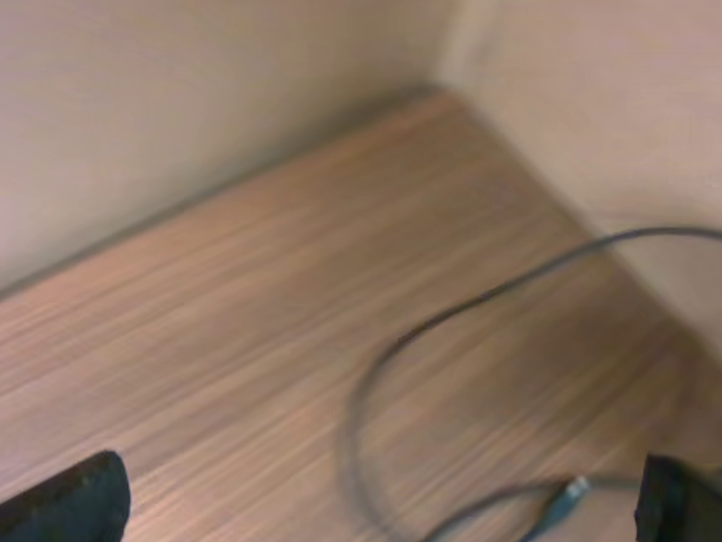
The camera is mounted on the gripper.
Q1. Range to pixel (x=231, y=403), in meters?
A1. 0.309 meters

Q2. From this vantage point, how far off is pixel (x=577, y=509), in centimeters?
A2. 30.1 centimeters

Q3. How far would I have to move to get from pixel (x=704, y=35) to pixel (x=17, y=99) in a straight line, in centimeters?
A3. 33.0 centimeters

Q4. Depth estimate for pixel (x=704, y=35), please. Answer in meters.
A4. 0.266 meters

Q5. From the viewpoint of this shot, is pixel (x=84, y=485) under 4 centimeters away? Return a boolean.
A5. False

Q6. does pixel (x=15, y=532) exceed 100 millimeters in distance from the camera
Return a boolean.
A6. False

